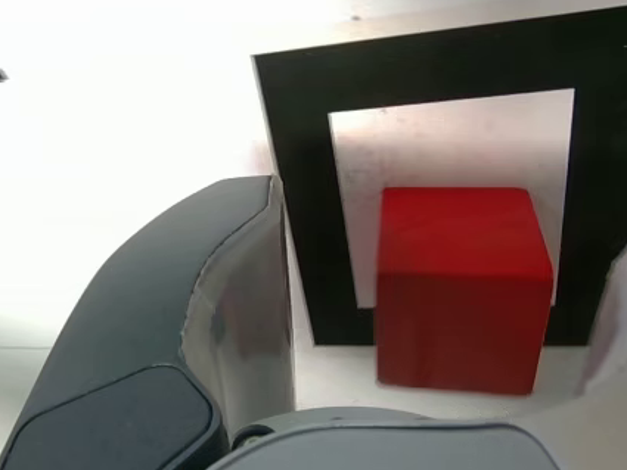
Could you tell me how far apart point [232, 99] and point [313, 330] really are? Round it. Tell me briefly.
About 9 centimetres.
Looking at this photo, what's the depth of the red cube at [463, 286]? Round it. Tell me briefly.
Somewhere near 14 centimetres.
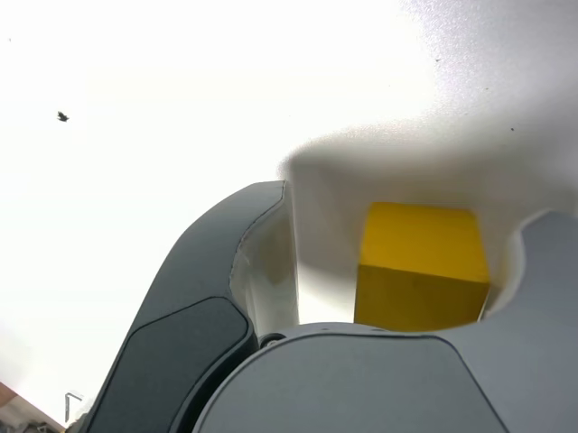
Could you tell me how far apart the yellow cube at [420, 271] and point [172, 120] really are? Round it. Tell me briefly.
About 12 centimetres.
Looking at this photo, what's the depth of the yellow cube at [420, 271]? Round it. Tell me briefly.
Somewhere near 11 centimetres.
